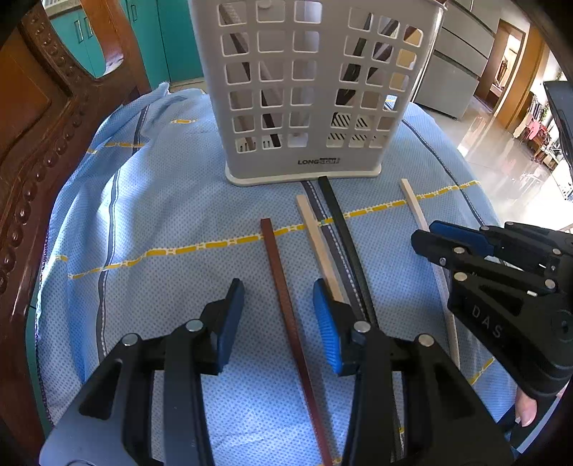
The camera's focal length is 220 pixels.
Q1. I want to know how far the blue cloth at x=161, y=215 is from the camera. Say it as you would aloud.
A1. Fifteen centimetres

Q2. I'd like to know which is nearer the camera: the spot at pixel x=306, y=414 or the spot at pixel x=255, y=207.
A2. The spot at pixel x=306, y=414

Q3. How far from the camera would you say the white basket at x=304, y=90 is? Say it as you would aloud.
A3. Eleven centimetres

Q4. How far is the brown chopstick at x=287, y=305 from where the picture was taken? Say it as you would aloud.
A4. Twelve centimetres

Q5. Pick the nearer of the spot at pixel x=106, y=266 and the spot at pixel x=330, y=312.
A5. The spot at pixel x=330, y=312

